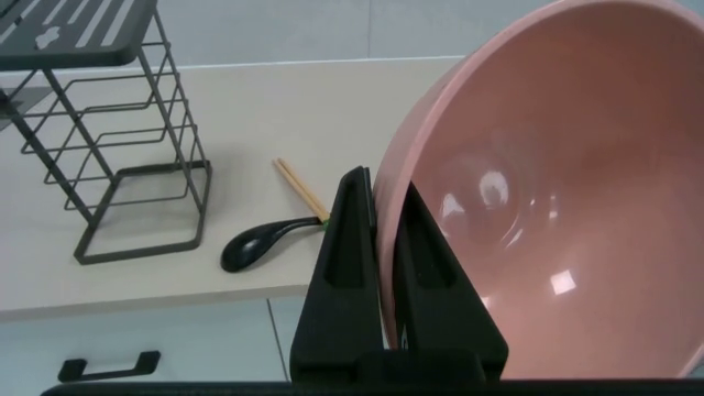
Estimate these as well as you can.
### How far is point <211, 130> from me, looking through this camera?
About 570 millimeters from the camera.

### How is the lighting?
The scene is fairly evenly lit, with bright reflections on the shiny surface nearest the camera.

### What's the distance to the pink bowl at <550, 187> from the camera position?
163 millimeters, roughly.

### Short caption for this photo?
Gripper holding a pink bowl

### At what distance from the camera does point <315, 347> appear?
Depth: 64 millimeters.

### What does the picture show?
A black gripper holds a pink bowl above a pale countertop with a dark wire rack, a black spoon and chopsticks on it.

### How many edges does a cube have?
A cube has 12 edges.

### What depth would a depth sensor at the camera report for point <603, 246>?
158 millimeters.

